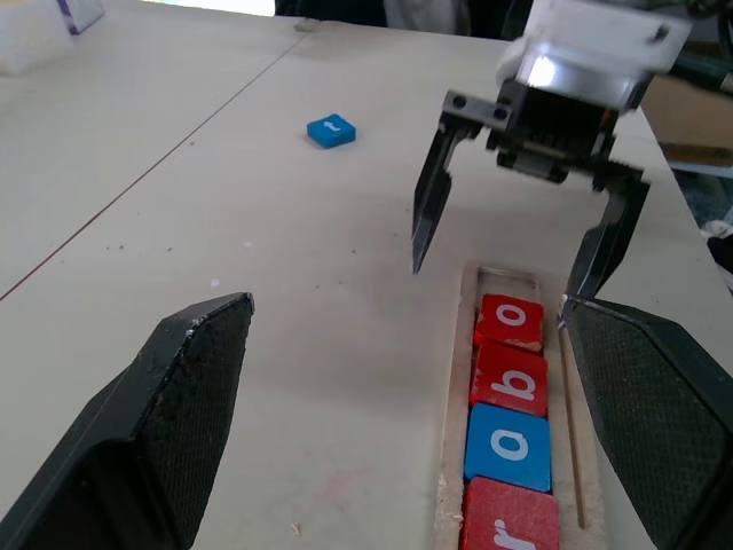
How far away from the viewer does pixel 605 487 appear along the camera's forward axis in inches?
6.63

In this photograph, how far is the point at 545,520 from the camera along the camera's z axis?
150mm

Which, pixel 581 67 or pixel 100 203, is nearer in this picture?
pixel 581 67

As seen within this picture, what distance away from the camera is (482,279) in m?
0.248

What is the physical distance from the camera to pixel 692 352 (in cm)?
6.8

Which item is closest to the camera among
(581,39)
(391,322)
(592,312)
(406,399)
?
(592,312)

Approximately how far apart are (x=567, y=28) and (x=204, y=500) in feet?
0.527

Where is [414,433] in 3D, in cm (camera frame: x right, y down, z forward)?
(1.9, 6.2, 18.1)

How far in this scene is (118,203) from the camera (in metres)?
0.282

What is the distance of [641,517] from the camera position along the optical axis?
7.3 centimetres

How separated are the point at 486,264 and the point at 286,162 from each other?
0.166 meters

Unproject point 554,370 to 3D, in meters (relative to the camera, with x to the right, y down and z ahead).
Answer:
(0.086, 0.041, 0.203)

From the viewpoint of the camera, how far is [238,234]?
266mm

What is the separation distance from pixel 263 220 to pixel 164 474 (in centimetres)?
22.6

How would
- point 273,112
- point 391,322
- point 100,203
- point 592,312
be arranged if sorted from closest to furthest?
point 592,312, point 391,322, point 100,203, point 273,112

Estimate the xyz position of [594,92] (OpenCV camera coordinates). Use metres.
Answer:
(0.075, -0.062, 0.145)

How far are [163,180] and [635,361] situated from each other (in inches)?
11.94

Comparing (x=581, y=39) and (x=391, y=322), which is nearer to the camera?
(x=581, y=39)

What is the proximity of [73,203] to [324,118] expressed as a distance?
190 millimetres

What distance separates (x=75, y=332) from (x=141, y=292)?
35mm

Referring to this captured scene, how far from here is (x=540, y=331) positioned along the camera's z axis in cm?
21.1

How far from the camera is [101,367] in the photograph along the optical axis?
19.4 cm

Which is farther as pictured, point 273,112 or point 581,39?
point 273,112
